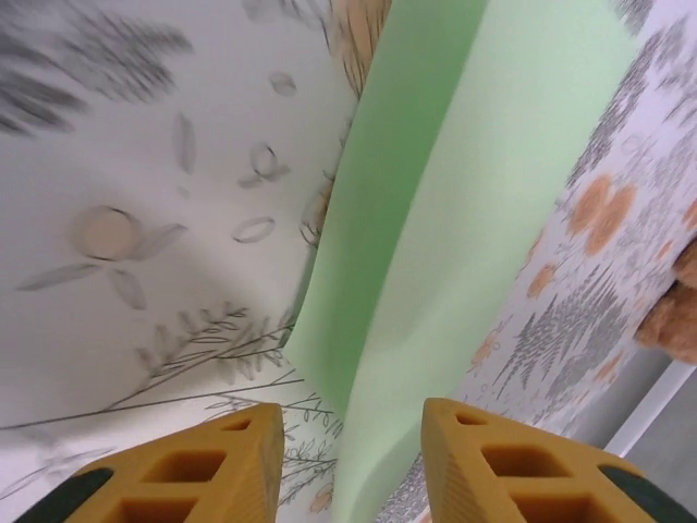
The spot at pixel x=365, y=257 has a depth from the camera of 3.8 in.
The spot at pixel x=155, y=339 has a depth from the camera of 3.3 in.
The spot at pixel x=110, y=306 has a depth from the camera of 2.9 in.
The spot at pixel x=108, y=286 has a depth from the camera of 2.8 in.
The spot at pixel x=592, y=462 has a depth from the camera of 2.5 in.
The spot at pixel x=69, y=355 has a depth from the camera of 2.9 in.
